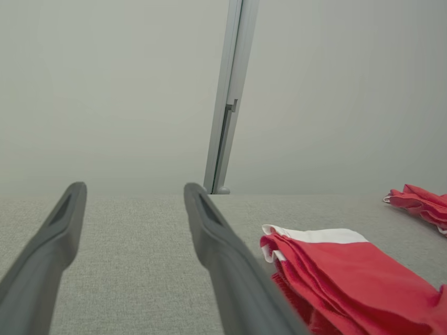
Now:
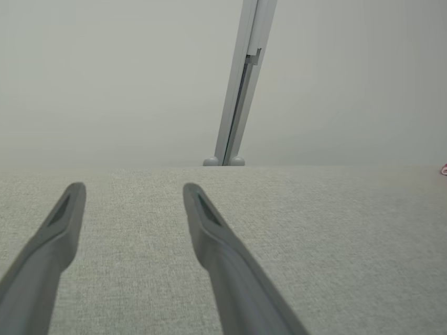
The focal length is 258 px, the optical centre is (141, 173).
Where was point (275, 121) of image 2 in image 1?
[254, 157]
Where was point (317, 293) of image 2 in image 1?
hidden
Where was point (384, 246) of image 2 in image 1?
hidden
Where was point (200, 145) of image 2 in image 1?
[191, 177]
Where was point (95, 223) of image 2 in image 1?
[101, 232]
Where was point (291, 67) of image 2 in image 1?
[263, 114]
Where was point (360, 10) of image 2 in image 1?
[317, 68]
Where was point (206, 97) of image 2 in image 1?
[194, 137]
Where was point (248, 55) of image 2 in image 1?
[227, 105]
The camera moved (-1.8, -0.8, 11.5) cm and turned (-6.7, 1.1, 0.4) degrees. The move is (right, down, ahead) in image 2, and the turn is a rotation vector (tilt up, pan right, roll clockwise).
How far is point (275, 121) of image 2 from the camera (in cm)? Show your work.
In image 1: (254, 157)
Lens distortion: small
Corrected for the turn = (254, 157) rotated by (6.7, -1.1, -0.4) degrees = (249, 126)
Disparity in x = 249 - 275 = -26 px
Pixels from centre = 249 - 141 = 108 px
Depth = (focal length * move right - pixels from centre * move ahead) / disparity = (258 * (-1.8) - 108 * 11.5) / (-26) = (-464.4 - 1242) / (-26) = -1706.4 / (-26) = 65.6 cm
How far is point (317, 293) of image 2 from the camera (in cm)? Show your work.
In image 1: hidden, so can't triangulate
Depth ≈ 18.0 cm
